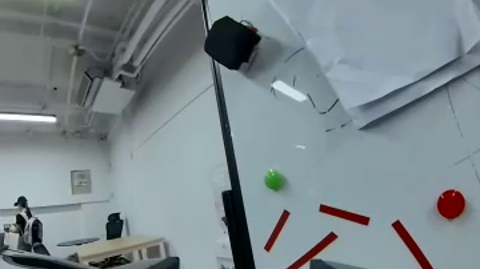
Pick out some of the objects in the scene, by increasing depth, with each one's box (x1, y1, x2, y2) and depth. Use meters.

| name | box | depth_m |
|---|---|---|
| green round magnet | [264, 169, 284, 192] | 0.285 |
| black whiteboard eraser | [204, 16, 260, 69] | 0.289 |
| wooden table | [77, 236, 167, 264] | 2.209 |

